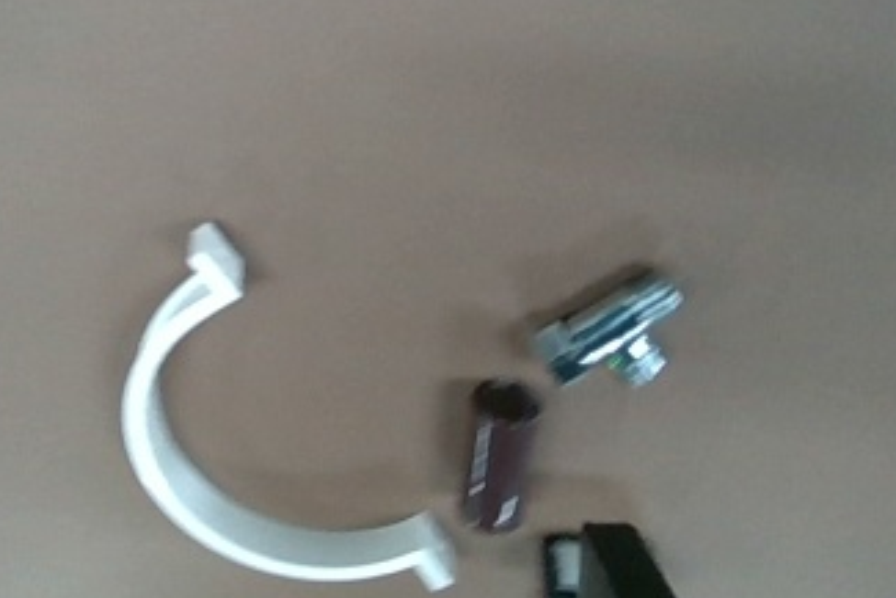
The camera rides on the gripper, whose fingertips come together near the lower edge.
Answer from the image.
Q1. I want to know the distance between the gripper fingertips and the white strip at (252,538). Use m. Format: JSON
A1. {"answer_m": 0.338}

